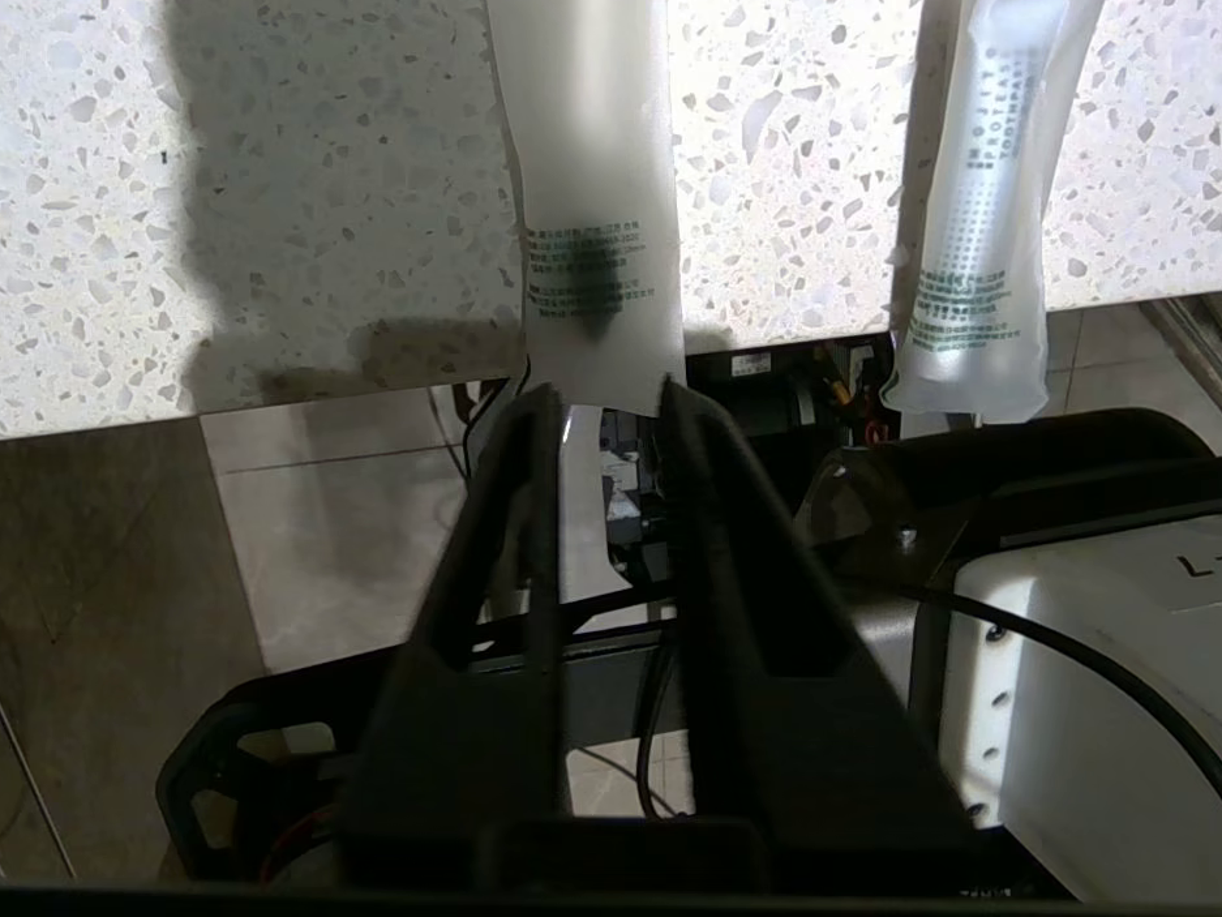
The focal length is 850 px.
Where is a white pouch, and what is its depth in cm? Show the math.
Location: (578, 38)
Edges: (521, 198), (675, 190)
Size in pixels = √((675 − 521)² + (198 − 190)²) = 154 px
True size ≈ 2.8 cm
Distance from the camera = focal length × true size / size in pixels = 850 × 2.8 / 154 = 15.5 cm
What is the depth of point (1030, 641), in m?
0.326
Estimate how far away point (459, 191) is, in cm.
16.8
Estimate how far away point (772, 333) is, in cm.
18.9
